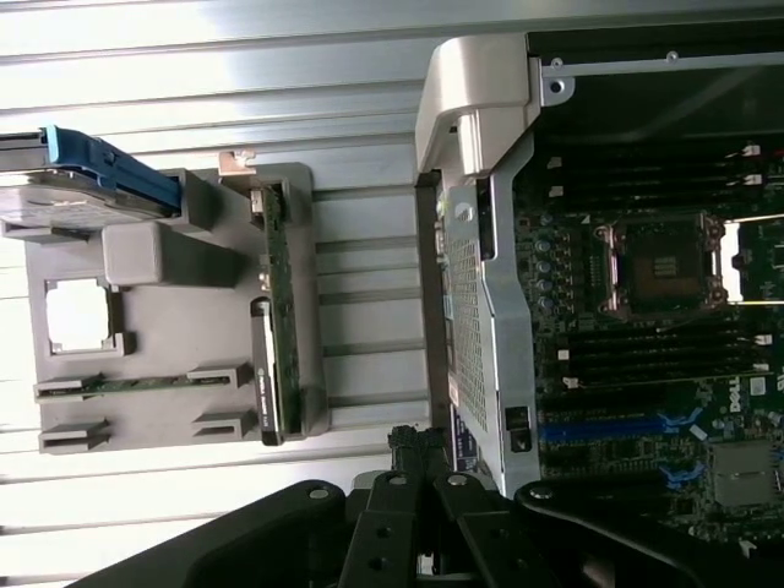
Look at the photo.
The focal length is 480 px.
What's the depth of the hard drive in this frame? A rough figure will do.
Somewhere near 221 millimetres.

